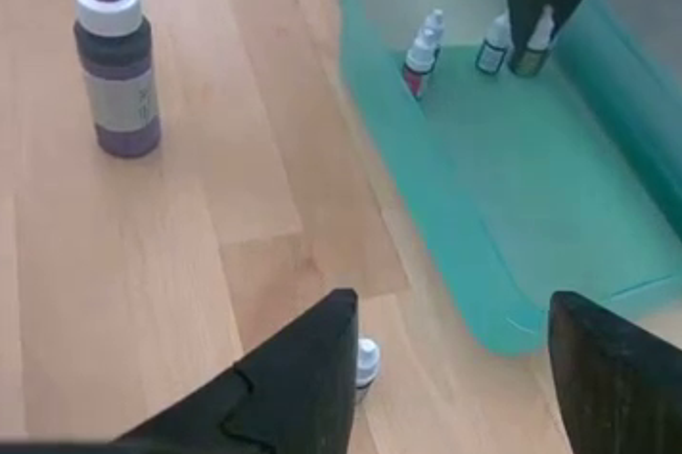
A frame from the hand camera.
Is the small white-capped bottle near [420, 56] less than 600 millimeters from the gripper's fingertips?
Yes.
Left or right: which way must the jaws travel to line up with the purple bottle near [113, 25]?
left
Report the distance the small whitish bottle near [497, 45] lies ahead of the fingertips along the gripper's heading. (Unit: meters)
0.364
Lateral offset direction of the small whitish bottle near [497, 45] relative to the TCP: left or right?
right
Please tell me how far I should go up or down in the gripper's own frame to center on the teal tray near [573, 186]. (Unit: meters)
0.067 down
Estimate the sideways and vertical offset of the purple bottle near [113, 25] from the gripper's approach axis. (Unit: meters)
0.138 left, 0.041 up
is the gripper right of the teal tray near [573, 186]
No.
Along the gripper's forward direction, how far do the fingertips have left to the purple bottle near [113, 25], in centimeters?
19.9
